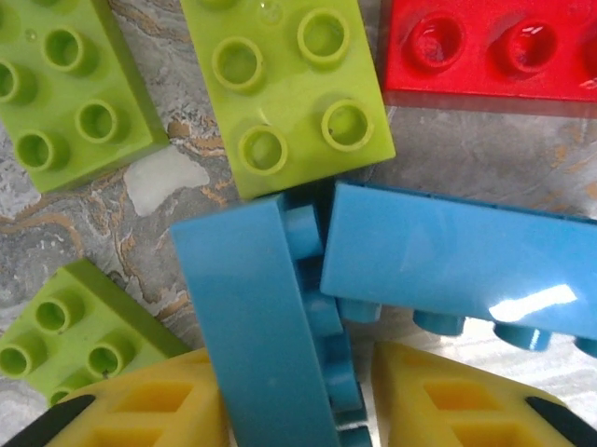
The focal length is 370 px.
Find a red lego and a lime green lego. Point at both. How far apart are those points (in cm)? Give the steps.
Red lego: at (494, 47), depth ~ 6.6 cm
Lime green lego: at (290, 84), depth ~ 6.9 cm
Gap in the image plane ~ 3.8 cm
Depth gap = 6.9 - 6.6 = 0.3 cm
Straight-line distance = sqrt(gap in the image plane**2 + depth gap**2) = sqrt(3.8**2 + 0.3**2) = 3.8 cm
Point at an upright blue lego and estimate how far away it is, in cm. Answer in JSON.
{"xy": [266, 326], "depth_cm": 6.3}
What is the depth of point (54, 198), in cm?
9.5
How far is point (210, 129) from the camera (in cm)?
9.0
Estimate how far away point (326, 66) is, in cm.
6.6
